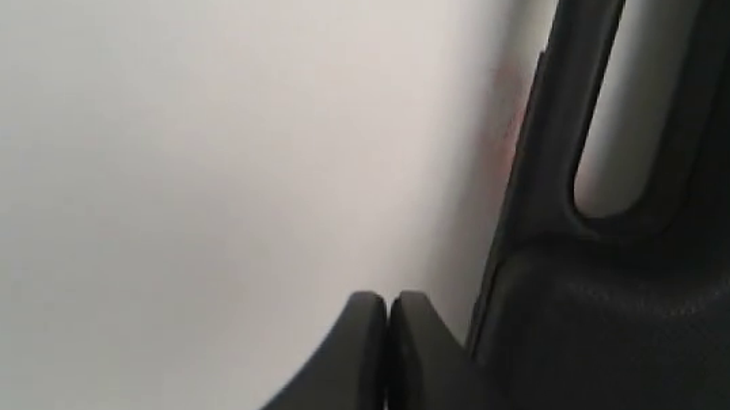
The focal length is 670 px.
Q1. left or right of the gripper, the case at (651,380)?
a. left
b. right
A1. b

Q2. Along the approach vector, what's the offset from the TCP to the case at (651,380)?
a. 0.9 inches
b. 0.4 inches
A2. a

